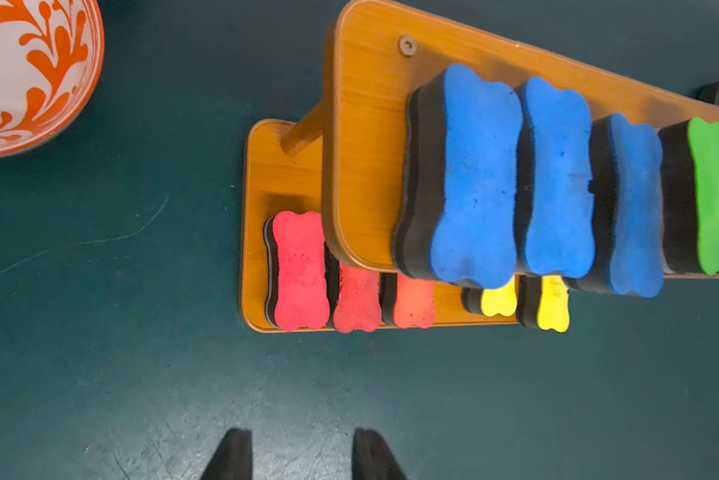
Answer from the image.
Prompt: Do you know how wide the red eraser seen at (296, 310) is (m)? Format: JSON
Response: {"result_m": 0.036}

Prompt: Which one's further back, the red eraser seen at (296, 310) or the blue eraser seen at (556, 201)? Format: JSON
Response: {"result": "red eraser"}

